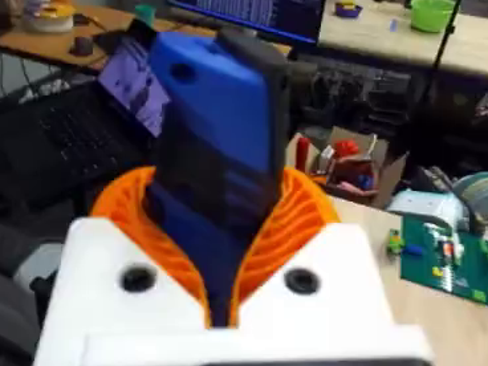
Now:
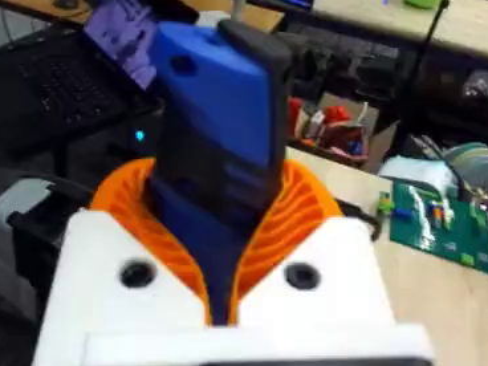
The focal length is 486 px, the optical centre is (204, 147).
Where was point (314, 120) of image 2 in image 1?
[324, 155]
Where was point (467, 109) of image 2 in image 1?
[481, 131]
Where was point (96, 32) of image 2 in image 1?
[109, 82]
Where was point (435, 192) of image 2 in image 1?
[445, 227]
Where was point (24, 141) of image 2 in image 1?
[44, 193]
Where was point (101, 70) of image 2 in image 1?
[114, 118]
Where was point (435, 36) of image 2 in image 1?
[444, 61]
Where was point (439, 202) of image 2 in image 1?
[449, 237]
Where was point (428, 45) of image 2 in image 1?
[438, 70]
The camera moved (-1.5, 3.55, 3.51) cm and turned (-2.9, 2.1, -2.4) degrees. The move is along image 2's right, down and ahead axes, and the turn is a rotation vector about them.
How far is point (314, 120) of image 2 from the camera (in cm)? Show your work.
Match in image 1: (324, 155)
Lens distortion: small
Without the rotation = (324, 155) rotated by (2.9, -2.1, 2.4) degrees = (305, 135)
Shift in y = 135 - 120 = 15 px
Pixels from centre = 135 - 147 = -12 px
Depth = (focal length * move down - pixels from centre * move ahead) / shift = (486 * 3.55 - (-12) * 3.51) / 15 = (1725.3 - (-42.12)) / 15 = 1767.42 / 15 = 117.8 cm
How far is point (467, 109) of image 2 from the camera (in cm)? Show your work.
Match in image 1: (481, 131)
Lens distortion: small
Without the rotation = (481, 131) rotated by (2.9, -2.1, 2.4) degrees = (459, 118)
Shift in y = 118 - 109 = 9 px, too small to triangulate
Estimated depth: about 208.8 cm
